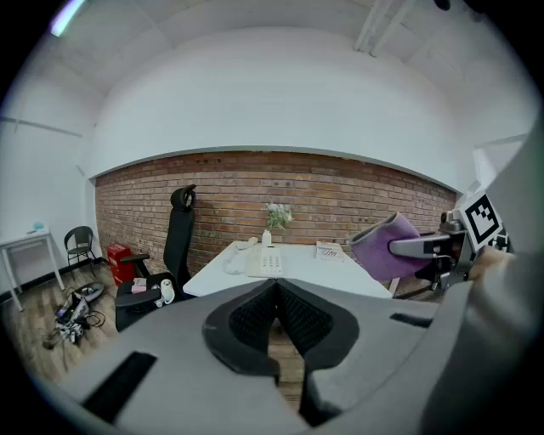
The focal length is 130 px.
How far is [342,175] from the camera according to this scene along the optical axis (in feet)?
2.927

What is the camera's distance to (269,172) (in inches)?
35.88

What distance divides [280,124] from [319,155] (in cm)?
35.9

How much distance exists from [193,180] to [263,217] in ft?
2.150

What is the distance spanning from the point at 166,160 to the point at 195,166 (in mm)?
363

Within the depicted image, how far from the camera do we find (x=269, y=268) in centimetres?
53.4

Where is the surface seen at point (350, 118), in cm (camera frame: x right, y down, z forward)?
(54.7, -69.4, 69.3)

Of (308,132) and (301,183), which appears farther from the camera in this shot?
(301,183)

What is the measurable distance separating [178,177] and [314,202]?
3.729 ft

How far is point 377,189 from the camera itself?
89.1 cm

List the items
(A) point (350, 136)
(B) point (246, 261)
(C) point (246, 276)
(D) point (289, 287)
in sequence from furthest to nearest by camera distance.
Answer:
(A) point (350, 136)
(B) point (246, 261)
(C) point (246, 276)
(D) point (289, 287)

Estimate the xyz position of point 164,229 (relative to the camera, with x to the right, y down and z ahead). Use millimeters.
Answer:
(-1019, 124, 994)

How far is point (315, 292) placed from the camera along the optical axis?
8.1 centimetres

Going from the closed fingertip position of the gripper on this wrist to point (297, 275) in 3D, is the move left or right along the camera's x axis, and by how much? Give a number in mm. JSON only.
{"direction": "right", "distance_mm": 101}

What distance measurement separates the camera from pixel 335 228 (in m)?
0.938

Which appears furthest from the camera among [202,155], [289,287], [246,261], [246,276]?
[202,155]

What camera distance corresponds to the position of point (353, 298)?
0.066 meters

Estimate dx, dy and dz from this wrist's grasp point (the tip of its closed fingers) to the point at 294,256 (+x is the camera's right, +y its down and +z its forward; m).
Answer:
(0.124, 0.190, 0.653)

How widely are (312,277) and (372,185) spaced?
908mm

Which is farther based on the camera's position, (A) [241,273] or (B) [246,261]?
(B) [246,261]

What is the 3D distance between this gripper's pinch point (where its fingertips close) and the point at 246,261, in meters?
0.591

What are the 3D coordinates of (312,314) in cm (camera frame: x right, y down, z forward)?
(2.4, 5.9, 6.4)

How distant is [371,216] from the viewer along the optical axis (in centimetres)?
91.7

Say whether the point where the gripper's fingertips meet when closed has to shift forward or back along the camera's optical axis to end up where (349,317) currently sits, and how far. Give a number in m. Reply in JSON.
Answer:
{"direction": "back", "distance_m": 0.061}

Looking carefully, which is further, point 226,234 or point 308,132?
point 226,234

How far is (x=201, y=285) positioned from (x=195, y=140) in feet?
3.023

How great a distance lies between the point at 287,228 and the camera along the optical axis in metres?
0.951
